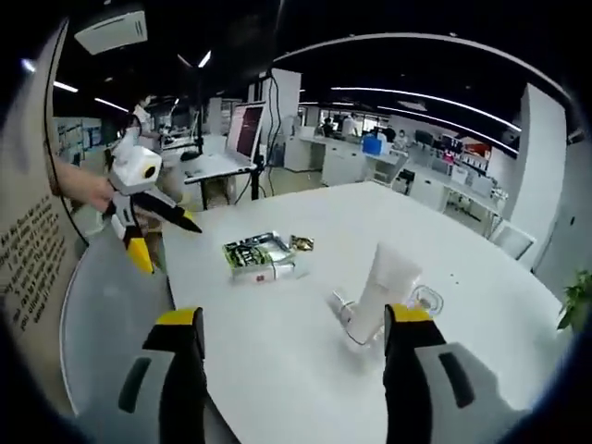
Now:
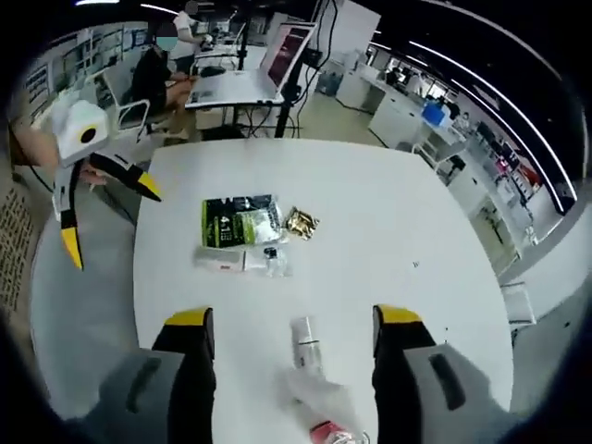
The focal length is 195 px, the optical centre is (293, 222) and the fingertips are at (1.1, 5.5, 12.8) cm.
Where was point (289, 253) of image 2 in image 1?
[301, 262]
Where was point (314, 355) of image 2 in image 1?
[355, 314]
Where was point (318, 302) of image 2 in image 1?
[340, 283]
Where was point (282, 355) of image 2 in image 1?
[330, 325]
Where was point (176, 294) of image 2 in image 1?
[223, 309]
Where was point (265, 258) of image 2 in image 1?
[288, 266]
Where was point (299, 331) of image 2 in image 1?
[336, 304]
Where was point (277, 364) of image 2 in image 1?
[331, 333]
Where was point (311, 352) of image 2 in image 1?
[352, 313]
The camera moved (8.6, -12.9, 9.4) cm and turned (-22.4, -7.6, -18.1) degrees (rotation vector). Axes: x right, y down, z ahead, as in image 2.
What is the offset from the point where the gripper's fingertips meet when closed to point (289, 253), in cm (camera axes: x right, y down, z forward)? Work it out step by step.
In image 1: (301, 262)
Lens distortion: small
Corrected for the turn = (301, 262) rotated by (22.4, 7.6, 18.1) degrees = (326, 191)
Parallax in y = 191 - 253 = -62 px
Pixels from centre = 191 - 222 = -31 px
Depth = (focal length * move down - pixels from centre * move ahead) / parallax = (195 * (-12.9) - (-31) * 9.4) / (-62) = (-2515.5 - (-291.4)) / (-62) = -2224.1 / (-62) = 35.9 cm
Right of the camera ~ -0.8 cm
Down from the camera ~ 5.9 cm
Offset = (right, down, depth) - fingertips = (-0.8, 5.9, 35.9) - (1.1, 5.5, 12.8) = (-1.9, 0.4, 23.1) cm
Between the fingers? no
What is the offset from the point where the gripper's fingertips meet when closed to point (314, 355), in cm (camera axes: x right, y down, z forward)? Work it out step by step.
In image 1: (355, 314)
Lens distortion: too large to triangulate
Estimated depth ~ 23.3 cm
Right of the camera ~ 3.1 cm
Down from the camera ~ 19.3 cm
Offset = (right, down, depth) - fingertips = (3.1, 19.3, 23.3) - (1.1, 5.5, 12.8) = (2.0, 13.8, 10.5) cm
Between the fingers? no
